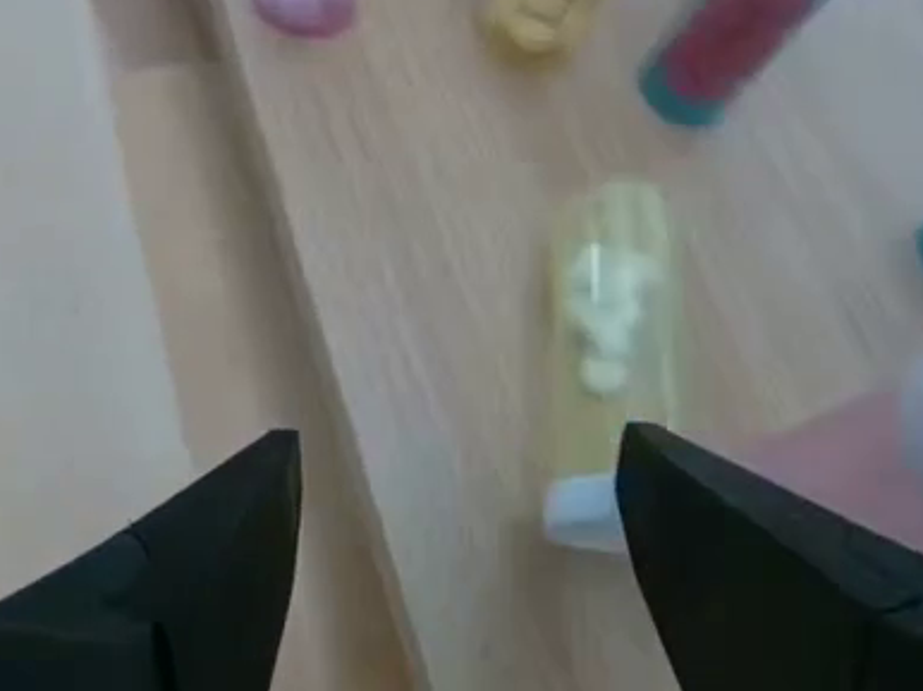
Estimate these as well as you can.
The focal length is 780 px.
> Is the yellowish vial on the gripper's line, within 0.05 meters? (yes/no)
Yes
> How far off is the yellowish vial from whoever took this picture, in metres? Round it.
0.15 meters
